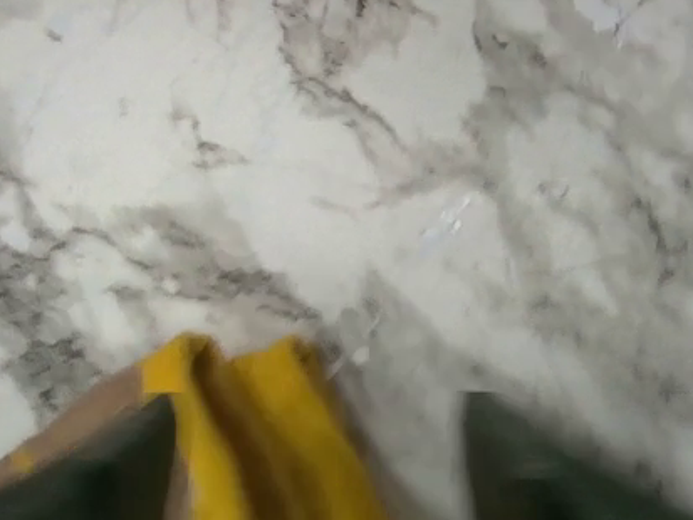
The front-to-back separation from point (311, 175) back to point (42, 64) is 59 mm.
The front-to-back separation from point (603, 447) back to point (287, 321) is 42 mm.
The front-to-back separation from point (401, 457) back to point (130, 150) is 57 mm.
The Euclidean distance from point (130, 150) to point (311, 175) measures 67 mm.
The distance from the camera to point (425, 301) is 174 mm.
